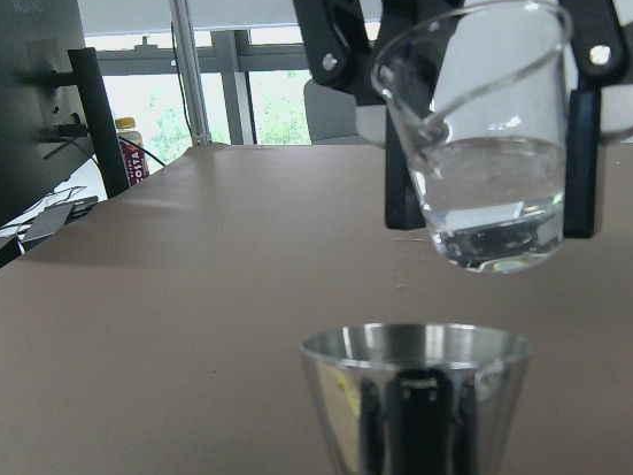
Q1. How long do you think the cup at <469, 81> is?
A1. That's around 7.0 centimetres.

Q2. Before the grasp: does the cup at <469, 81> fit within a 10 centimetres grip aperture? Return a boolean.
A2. true

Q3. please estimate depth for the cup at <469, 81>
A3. Somewhere near 13.1 centimetres.

